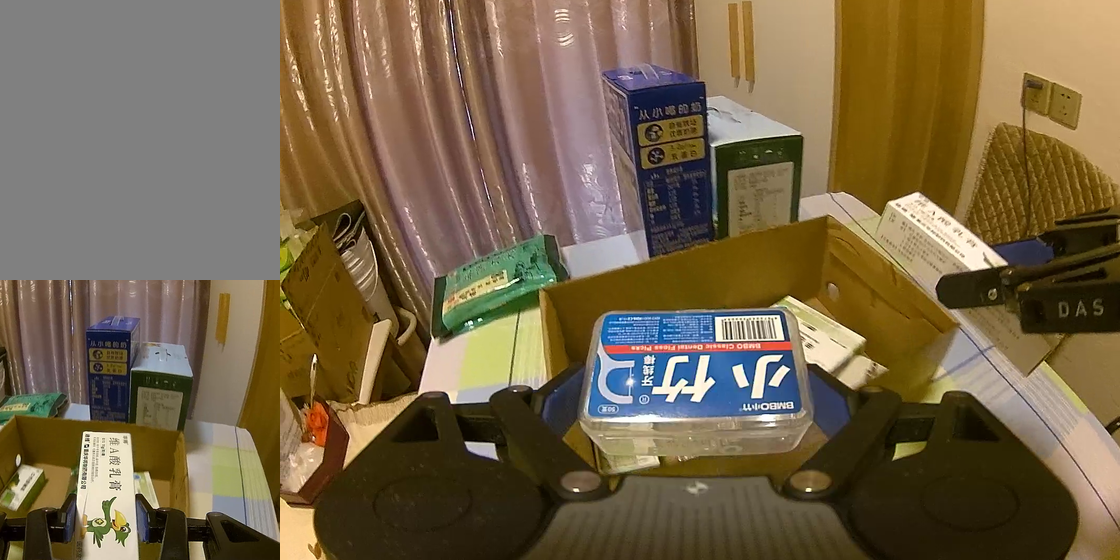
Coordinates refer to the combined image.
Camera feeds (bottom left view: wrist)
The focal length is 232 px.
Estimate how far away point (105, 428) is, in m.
0.413
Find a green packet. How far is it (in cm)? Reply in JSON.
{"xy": [27, 408], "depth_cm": 61.1}
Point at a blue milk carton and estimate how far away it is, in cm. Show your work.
Location: (111, 369)
Opposite edges: (87, 368), (130, 368)
Size in pixels = 130 - 87 = 43 px
True size ≈ 8.7 cm
Distance from the camera = focal length * true size / size in pixels = 232 * 8.7 / 43 = 46.9 cm
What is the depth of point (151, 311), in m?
1.161
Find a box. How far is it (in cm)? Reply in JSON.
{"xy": [180, 465], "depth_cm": 33.7}
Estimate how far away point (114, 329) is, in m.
0.403
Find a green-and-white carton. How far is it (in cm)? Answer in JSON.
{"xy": [160, 388], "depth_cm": 43.5}
